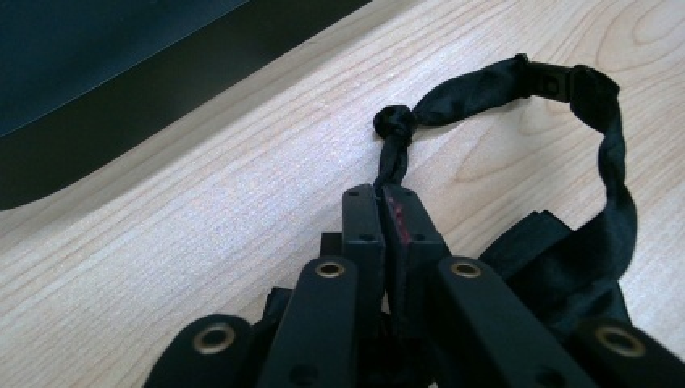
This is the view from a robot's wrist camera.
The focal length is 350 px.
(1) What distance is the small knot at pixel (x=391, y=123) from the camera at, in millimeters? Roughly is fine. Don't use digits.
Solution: one hundred eighteen millimetres
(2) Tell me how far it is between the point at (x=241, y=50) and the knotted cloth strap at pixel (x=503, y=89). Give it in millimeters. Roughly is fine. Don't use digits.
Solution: ninety-three millimetres
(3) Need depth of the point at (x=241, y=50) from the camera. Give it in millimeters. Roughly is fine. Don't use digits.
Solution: one hundred twenty-four millimetres
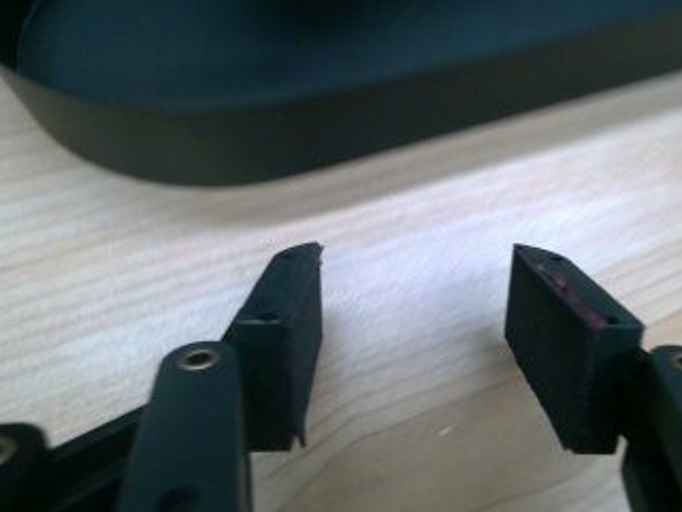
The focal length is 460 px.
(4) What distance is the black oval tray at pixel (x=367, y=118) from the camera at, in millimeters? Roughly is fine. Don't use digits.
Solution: one hundred twenty millimetres
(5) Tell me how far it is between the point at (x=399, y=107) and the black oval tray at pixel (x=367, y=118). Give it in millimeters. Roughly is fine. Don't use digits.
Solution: nine millimetres
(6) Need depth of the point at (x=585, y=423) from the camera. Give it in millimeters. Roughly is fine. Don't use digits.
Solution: sixty-seven millimetres
